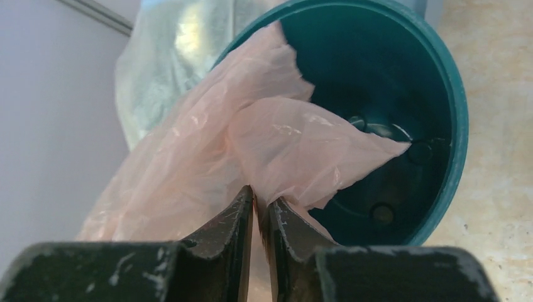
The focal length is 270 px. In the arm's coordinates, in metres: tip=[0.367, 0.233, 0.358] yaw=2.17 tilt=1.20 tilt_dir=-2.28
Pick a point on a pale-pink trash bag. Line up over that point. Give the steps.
Pale-pink trash bag: pixel (245, 134)
Going straight down, the gripper lands at: (385, 211)
Gap right in the image ≈ -0.010 m
Gap up in the image ≈ 0.033 m
Image right, in the arm's axes = (cos(yaw), sin(yaw)) = (cos(2.17), sin(2.17)) = (-0.564, 0.826)
Image up, in the arm's axes = (-sin(yaw), cos(yaw)) = (-0.826, -0.564)
Move = gap right × image right + gap up × image up = -0.010 × (-0.564, 0.826) + 0.033 × (-0.826, -0.564) = (-0.022, -0.027) m
Target = tip + move = (0.367, 0.233) + (-0.022, -0.027) = (0.345, 0.206) m
Distance to move = √((-0.022)² + (-0.027)²) = 0.035 m
Lined up to begin with (within 0.02 m)? 0.035 ≥ 0.02, so no
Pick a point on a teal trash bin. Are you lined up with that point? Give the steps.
Teal trash bin: pixel (374, 60)
Going straight down, the gripper lands at: (385, 211)
Gap right in the image ≈ 0.041 m (measured parallel to the ground, though from here the point appears left of the landing spot)
Gap up in the image ≈ 0.145 m
Image right, in the arm's axes = (cos(yaw), sin(yaw)) = (cos(2.17), sin(2.17)) = (-0.564, 0.826)
Image up, in the arm's axes = (-sin(yaw), cos(yaw)) = (-0.826, -0.564)
Move = gap right × image right + gap up × image up = 0.041 × (-0.564, 0.826) + 0.145 × (-0.826, -0.564) = (-0.143, -0.048) m
Target = tip + move = (0.367, 0.233) + (-0.143, -0.048) = (0.224, 0.185) m
Distance to move = √((-0.143)² + (-0.048)²) = 0.151 m
Lined up (within 0.02 m)? 0.151 ≥ 0.02, so no
